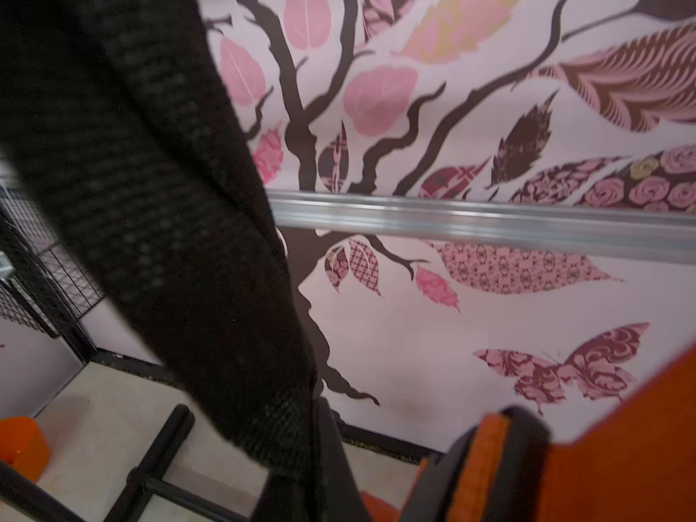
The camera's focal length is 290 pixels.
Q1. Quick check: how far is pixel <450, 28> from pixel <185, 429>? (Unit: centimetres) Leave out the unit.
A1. 66.1

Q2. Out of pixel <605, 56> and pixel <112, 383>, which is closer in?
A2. pixel <605, 56>

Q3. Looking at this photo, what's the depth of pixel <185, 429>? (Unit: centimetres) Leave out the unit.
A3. 51.5

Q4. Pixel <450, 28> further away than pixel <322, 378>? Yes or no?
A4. No

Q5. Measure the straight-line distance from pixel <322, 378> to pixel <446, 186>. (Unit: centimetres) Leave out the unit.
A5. 39.2

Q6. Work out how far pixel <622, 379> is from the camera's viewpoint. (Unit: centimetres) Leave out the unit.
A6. 41.6

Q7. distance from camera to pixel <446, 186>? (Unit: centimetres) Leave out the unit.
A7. 31.2

